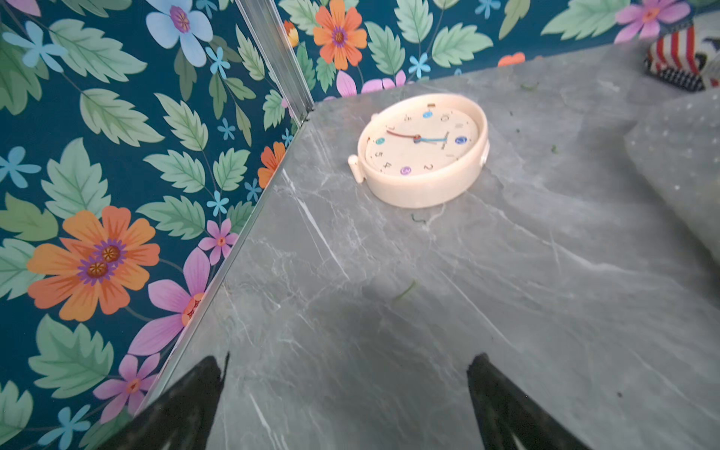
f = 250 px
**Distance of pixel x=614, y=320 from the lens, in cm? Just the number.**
15.0

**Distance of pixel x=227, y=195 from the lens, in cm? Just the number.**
37.7

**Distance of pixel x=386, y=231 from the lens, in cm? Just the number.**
24.5

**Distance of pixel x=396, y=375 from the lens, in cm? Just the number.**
17.2

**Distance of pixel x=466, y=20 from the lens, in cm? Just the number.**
34.5

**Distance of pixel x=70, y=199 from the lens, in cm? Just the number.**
23.4

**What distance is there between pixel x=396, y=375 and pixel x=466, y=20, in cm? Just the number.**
41.9

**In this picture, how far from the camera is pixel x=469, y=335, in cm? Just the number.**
17.1

